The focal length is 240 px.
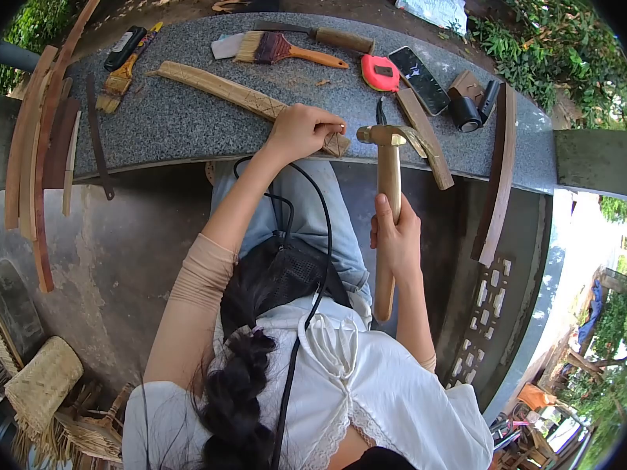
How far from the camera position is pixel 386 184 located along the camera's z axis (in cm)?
29.3

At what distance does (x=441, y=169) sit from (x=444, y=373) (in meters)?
1.418

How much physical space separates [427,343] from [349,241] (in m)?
0.235

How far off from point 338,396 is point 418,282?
192mm

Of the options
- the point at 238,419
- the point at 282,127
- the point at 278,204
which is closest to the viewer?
the point at 238,419

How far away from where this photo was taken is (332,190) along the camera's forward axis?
0.454 meters

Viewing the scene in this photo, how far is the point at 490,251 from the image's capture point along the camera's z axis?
16.68 inches

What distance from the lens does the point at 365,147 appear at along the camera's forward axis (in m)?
0.378

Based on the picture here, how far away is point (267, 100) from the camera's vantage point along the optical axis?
0.320 m

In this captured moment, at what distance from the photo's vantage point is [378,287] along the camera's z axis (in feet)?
1.216

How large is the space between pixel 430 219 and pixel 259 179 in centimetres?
104.0

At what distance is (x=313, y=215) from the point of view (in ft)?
1.420

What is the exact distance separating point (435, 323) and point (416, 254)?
1.237m

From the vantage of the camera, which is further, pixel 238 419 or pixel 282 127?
pixel 282 127

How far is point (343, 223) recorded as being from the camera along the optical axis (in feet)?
1.476

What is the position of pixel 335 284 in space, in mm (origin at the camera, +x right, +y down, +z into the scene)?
(35, 77, 363)

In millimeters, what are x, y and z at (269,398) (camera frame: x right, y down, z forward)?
(-37, 139, 168)

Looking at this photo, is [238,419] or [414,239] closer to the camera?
[238,419]

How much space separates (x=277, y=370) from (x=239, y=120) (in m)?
0.345

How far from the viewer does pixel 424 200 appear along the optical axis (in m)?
1.070

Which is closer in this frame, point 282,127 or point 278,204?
point 282,127

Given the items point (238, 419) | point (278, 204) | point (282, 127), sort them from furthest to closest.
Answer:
1. point (278, 204)
2. point (282, 127)
3. point (238, 419)

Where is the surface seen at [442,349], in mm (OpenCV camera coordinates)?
(821, 721, 1235)
